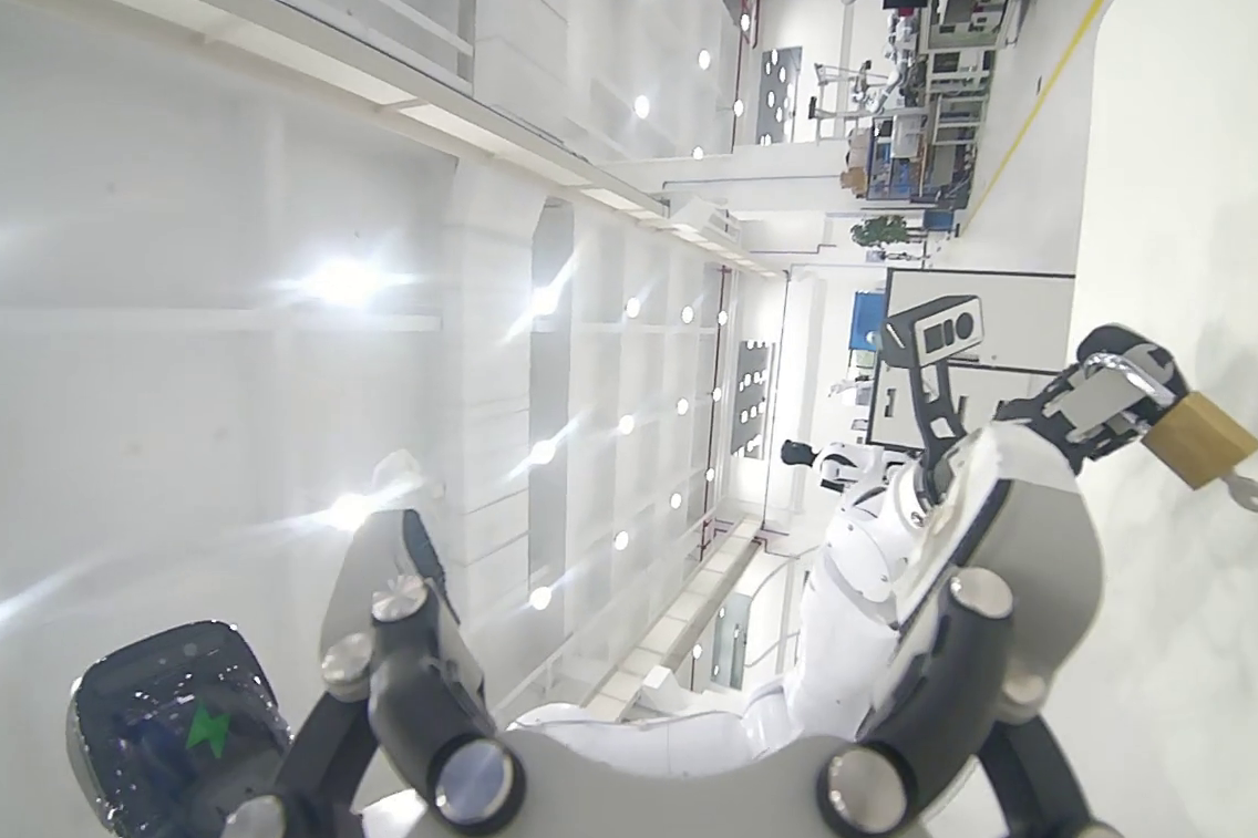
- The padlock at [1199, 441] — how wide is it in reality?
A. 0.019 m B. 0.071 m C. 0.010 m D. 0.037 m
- D
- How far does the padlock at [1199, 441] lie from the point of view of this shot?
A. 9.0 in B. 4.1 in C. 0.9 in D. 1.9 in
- A
